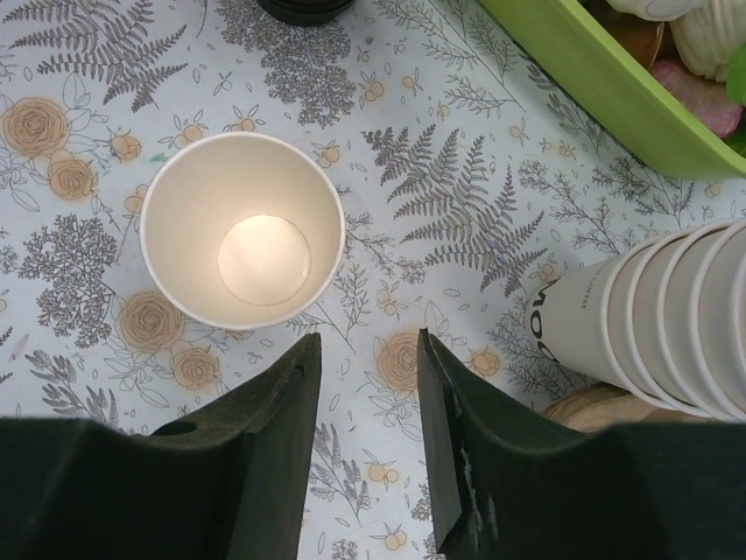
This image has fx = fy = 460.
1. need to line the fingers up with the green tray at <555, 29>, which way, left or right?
Right
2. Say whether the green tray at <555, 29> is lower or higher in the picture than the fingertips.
Higher
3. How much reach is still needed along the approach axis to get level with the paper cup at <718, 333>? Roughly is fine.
1 centimeter
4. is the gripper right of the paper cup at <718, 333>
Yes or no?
No
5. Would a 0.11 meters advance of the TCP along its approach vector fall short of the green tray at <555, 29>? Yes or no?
Yes
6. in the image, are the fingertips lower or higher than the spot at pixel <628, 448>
Higher
